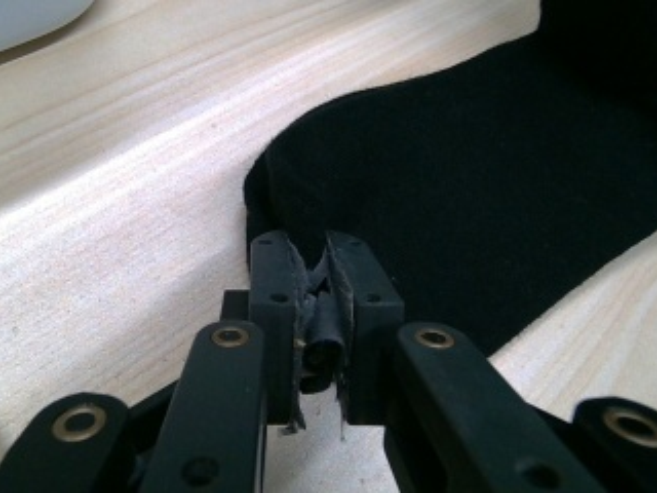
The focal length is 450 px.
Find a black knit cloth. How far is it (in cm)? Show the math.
Position in the image: (504, 167)
Endpoints: (451, 68), (558, 299)
Size in the image = √((558 − 451)² + (299 − 68)²) = 255 px
Real size ≈ 8.7 cm
Distance = focal length × real size / size in the image = 450 × 8.7 / 255 = 15.4 cm
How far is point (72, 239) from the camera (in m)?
0.114
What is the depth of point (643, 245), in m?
0.147
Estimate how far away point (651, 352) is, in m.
0.134
